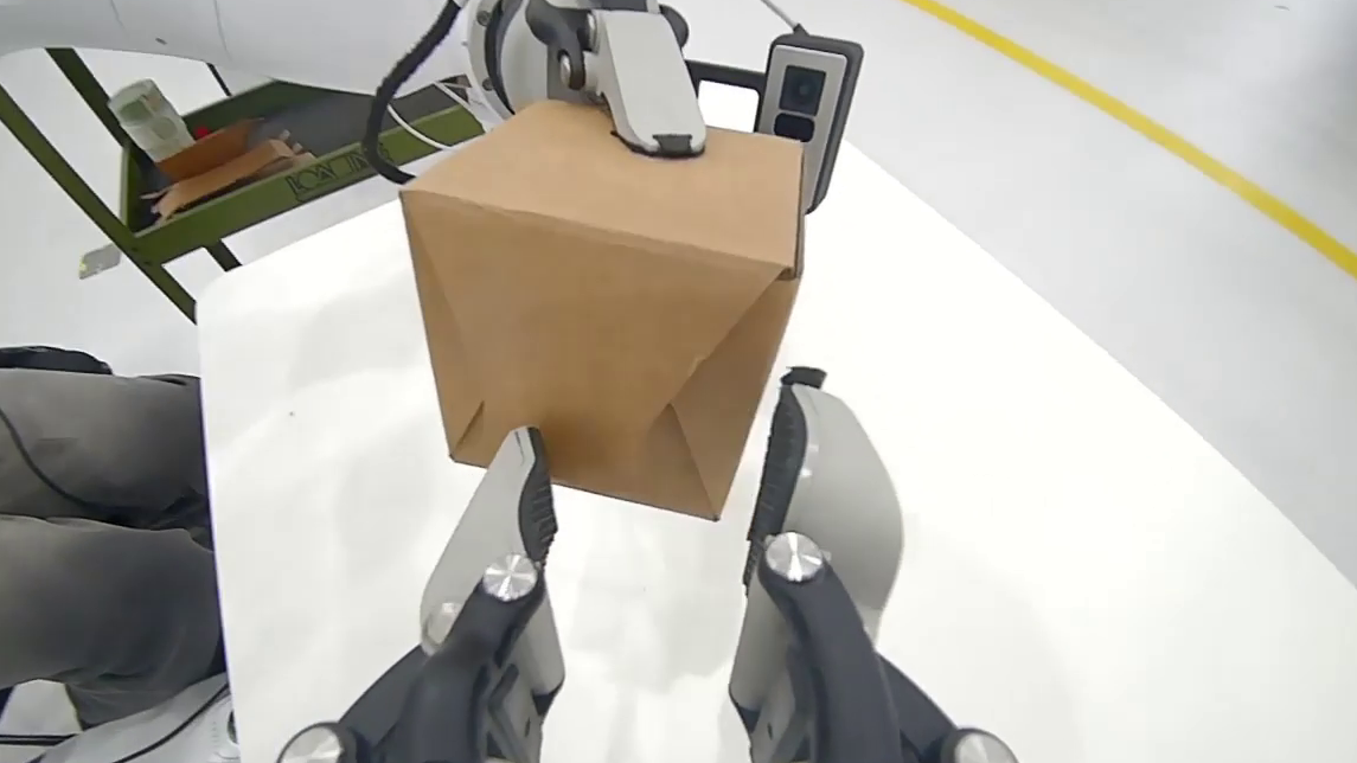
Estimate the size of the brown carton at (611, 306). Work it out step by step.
Real size ~ 8.3 cm
Opposite edges: (414, 275), (782, 333)
Size in the image = sqrt((782 - 414)**2 + (333 - 275)**2) = 373 px
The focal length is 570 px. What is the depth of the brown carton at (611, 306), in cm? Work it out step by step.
Distance from the camera = focal length * real size / size in the image = 570 * 8.3 / 373 = 12.7 cm
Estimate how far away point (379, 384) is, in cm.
41.9
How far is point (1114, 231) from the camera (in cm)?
123.6
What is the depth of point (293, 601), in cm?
34.3
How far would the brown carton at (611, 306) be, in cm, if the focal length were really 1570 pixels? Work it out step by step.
Distance from the camera = focal length * real size / size in the image = 1570 * 8.3 / 373 = 34.9 cm
